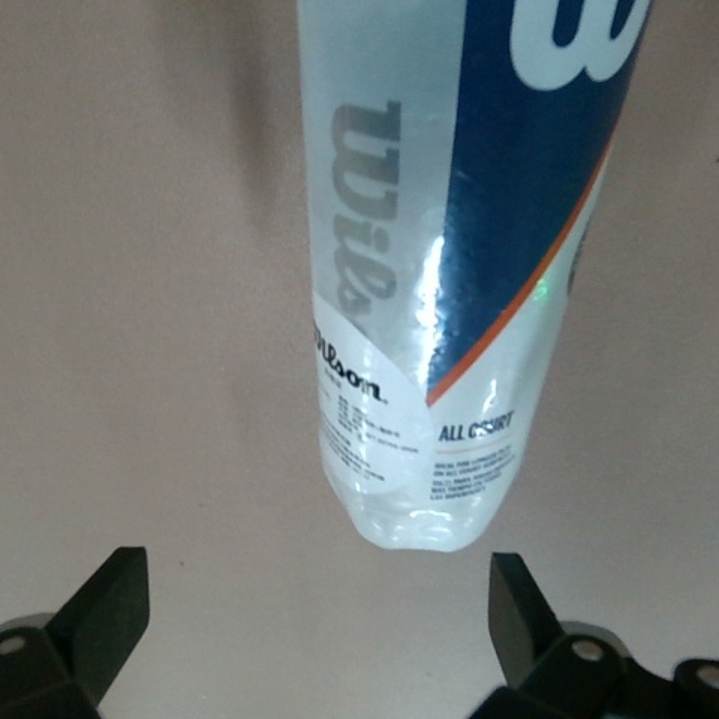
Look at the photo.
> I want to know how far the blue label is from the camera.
0.105 meters
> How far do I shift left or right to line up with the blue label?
Right 0.044 meters
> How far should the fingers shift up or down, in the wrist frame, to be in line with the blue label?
Up 0.116 meters
